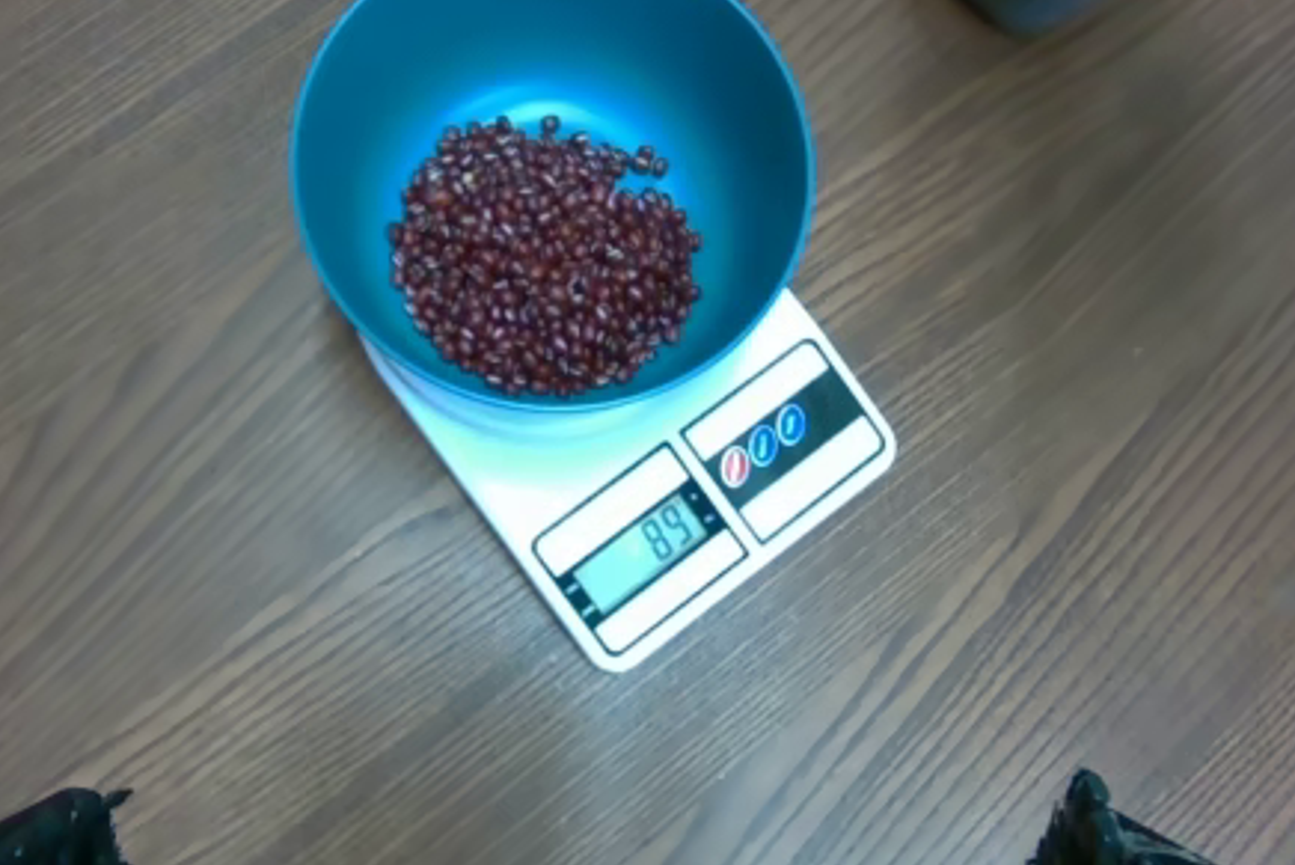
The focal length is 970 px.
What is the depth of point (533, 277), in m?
0.348
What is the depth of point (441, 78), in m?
0.353
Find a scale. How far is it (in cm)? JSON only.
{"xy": [646, 497], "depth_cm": 37.5}
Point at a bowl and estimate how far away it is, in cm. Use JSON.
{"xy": [628, 52], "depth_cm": 35.8}
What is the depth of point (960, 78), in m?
0.437
